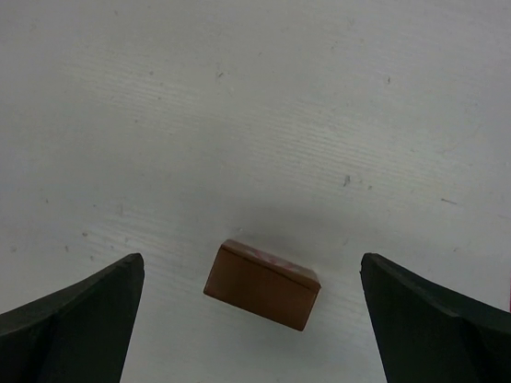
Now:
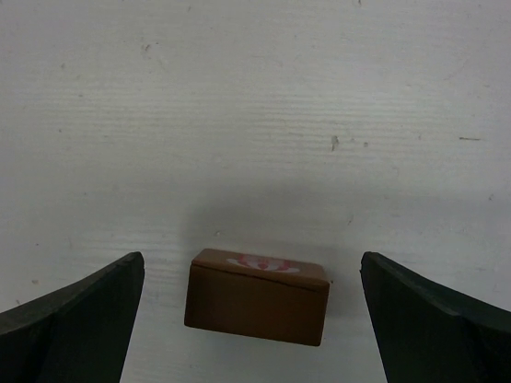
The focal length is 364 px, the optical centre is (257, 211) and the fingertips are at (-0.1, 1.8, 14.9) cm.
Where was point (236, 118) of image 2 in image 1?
[275, 144]
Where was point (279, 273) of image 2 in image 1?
[285, 269]
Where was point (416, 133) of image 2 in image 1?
[410, 188]
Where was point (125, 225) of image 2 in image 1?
[169, 206]
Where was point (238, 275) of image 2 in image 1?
[254, 264]
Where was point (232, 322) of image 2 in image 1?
[241, 298]
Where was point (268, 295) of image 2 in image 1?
[273, 283]
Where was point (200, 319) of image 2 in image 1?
[216, 292]
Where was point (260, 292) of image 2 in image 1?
[267, 280]
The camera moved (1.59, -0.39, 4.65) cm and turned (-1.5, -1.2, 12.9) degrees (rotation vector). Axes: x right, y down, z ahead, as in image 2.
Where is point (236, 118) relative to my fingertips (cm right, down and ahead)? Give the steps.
Same point in image 1: (275, 144)
Lens distortion: small
Without the rotation = (275, 144) rotated by (1.5, 1.2, -12.9) degrees = (266, 131)
Parallax in x = 266 - 236 = 30 px
Pixels from centre = 266 - 257 = 9 px
Depth = (focal length * move right - pixels from centre * move ahead) / parallax = (364 * 1.59 - 9 * 4.65) / 30 = (578.76 - 41.85) / 30 = 536.91 / 30 = 17.9 cm
Right of the camera = (x - centre x) * depth / focal length = (236 - 257) * 17.9 / 364 = -1.0 cm
Down from the camera = (y - centre y) * depth / focal length = (118 - 211) * 17.9 / 364 = -4.6 cm
From the fingertips = (right, down, depth) - fingertips = (-1.0, -4.6, 17.9) - (-0.1, 1.8, 14.9) = (-0.9, -6.4, 3.0) cm
Between the fingers? no
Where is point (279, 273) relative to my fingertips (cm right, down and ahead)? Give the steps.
Same point in image 1: (285, 269)
Lens distortion: small
Without the rotation = (285, 269) rotated by (1.5, 1.2, -12.9) degrees = (304, 251)
Parallax in x = 304 - 279 = 25 px
Pixels from centre = 304 - 257 = 47 px
Depth = (focal length * move right - pixels from centre * move ahead) / parallax = (364 * 1.59 - 47 * 4.65) / 25 = (578.76 - 218.55) / 25 = 360.21 / 25 = 14.4 cm
Right of the camera = (x - centre x) * depth / focal length = (279 - 257) * 14.4 / 364 = 0.9 cm
Down from the camera = (y - centre y) * depth / focal length = (273 - 211) * 14.4 / 364 = 2.5 cm
From the fingertips = (right, down, depth) - fingertips = (0.9, 2.5, 14.4) - (-0.1, 1.8, 14.9) = (1.0, 0.7, -0.5) cm
Between the fingers? yes
